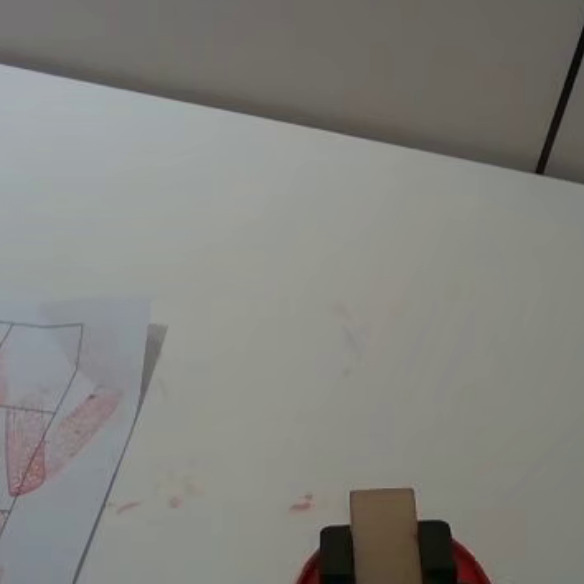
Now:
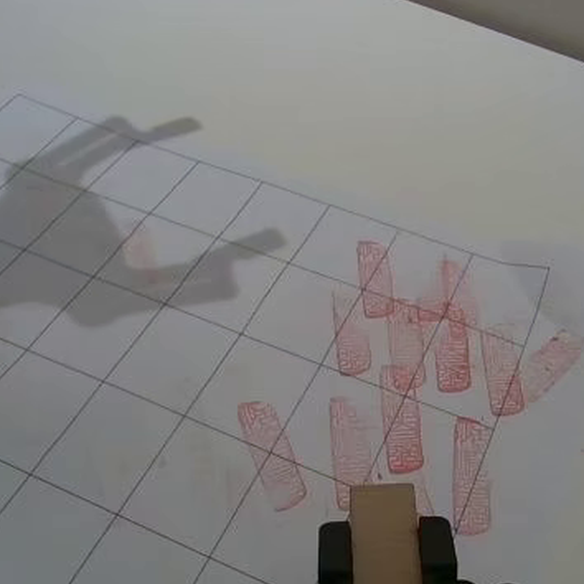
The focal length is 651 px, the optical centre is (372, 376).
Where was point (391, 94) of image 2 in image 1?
out of view
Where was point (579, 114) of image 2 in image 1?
[140, 159]
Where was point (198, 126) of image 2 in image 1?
out of view
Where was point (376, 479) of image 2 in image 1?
out of view
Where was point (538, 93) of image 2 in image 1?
[99, 144]
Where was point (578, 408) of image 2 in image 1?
[106, 464]
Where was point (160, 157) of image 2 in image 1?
out of view
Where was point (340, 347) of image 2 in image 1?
out of view
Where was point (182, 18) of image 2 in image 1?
out of view
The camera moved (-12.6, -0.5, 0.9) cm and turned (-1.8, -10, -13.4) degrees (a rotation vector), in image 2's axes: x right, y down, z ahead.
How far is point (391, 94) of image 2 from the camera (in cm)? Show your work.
Match in image 1: out of view, so can't triangulate
Depth ≈ 30.2 cm
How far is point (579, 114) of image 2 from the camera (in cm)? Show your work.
Match in image 1: (140, 159)
Lens distortion: small
Corrected for the turn = (140, 159) rotated by (1.8, 10, 13.4) degrees = (315, 111)
Parallax in x = 315 - 579 = -264 px
Pixels from centre = 315 - 372 = -57 px
Depth = (focal length × move right - pixels from centre × move ahead) / parallax = (651 × (-12.6) - (-57) × 0.9) / (-264) = (-8202.6 - (-51.3)) / (-264) = -8151.3 / (-264) = 30.9 cm
